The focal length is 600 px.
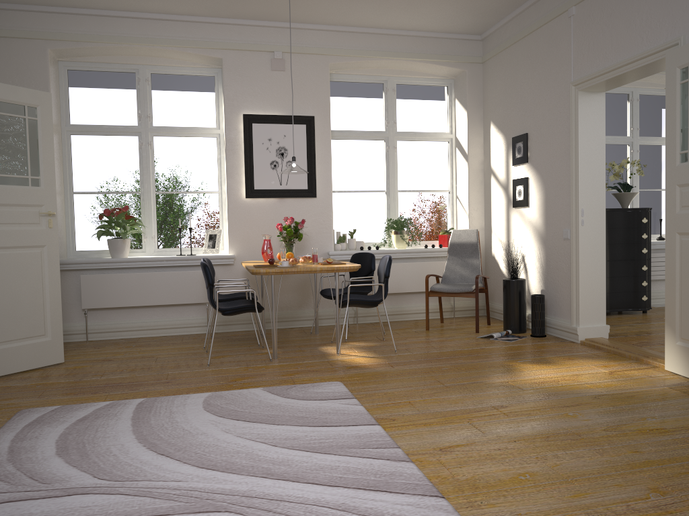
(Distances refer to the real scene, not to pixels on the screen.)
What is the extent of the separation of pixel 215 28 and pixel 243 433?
14.8 ft

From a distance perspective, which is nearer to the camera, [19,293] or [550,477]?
[550,477]

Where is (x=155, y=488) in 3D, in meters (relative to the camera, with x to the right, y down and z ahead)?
(-0.85, 0.92, 2.39)

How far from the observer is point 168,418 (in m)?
3.29

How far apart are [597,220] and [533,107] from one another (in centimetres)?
134

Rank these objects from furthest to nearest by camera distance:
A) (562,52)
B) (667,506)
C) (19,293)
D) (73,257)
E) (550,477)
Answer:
(73,257), (562,52), (19,293), (550,477), (667,506)

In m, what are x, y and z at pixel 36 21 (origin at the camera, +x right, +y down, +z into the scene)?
(-3.14, -2.24, 5.64)

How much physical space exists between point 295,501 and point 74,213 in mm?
4989

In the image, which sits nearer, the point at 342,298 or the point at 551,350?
the point at 551,350

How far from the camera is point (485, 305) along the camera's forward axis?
6894 millimetres

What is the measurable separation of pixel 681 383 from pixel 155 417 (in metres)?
3.23

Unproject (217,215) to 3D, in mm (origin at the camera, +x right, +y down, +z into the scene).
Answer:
(-1652, -476, 6536)

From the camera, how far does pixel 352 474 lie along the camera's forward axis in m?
2.49

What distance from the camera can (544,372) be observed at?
419 cm

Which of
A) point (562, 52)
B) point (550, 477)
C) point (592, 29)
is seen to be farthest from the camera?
point (562, 52)

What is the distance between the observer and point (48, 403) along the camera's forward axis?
12.1 feet

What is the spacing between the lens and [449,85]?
7.14 metres

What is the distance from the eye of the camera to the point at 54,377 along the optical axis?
4.38 metres

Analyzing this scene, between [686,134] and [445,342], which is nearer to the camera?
[686,134]

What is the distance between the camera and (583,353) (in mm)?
4800

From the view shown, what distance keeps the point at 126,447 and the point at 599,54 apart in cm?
441

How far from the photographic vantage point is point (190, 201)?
21.2ft

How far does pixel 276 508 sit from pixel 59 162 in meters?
5.00
